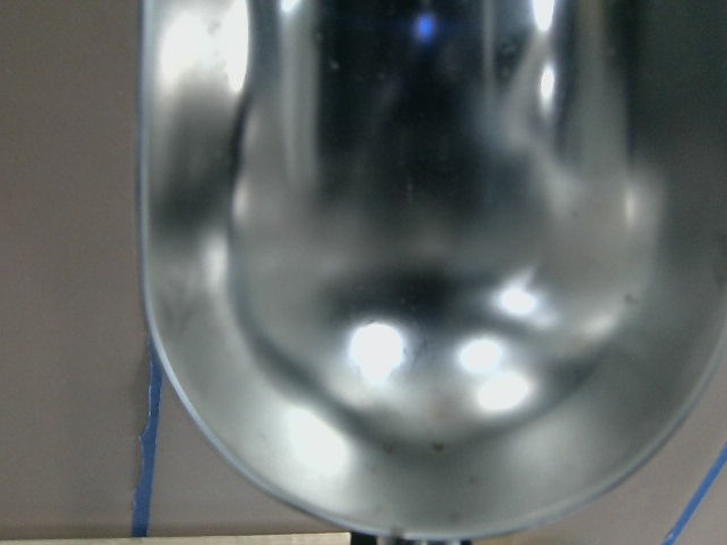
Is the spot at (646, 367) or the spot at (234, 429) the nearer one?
The spot at (234, 429).

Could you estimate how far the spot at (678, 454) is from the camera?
0.385 metres.

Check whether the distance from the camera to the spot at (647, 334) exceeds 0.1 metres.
Yes.

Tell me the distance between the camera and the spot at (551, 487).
0.150 metres.

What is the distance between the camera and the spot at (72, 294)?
0.267 metres.

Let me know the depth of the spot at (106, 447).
0.309 metres.

